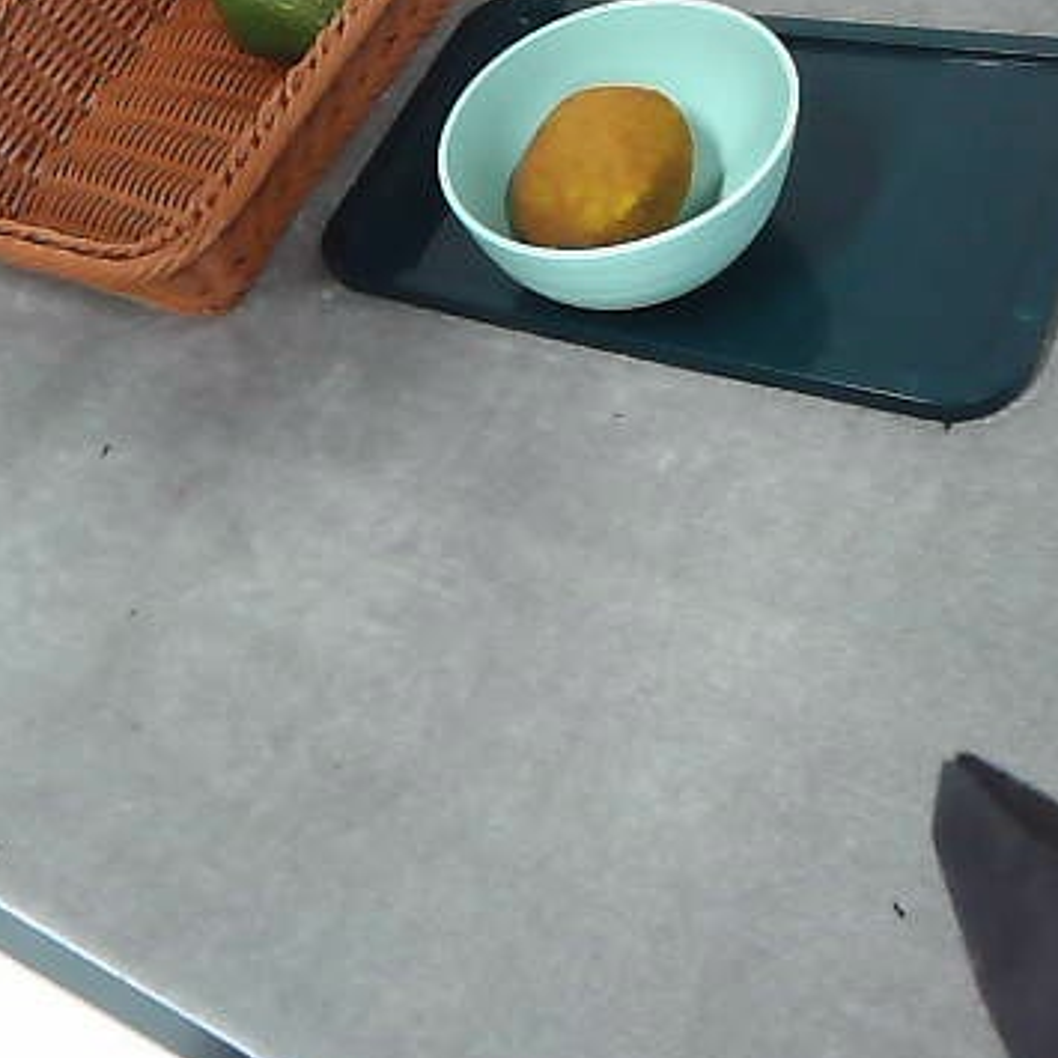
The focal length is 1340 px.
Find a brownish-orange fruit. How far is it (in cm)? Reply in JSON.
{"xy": [597, 165], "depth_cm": 45.2}
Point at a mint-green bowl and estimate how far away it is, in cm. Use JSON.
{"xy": [612, 46], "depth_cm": 48.5}
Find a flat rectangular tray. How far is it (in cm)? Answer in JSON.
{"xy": [943, 213], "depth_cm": 45.6}
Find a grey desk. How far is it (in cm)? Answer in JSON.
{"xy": [511, 663], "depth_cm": 41.3}
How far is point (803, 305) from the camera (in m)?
0.452
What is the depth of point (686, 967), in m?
0.350
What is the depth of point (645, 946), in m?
0.355
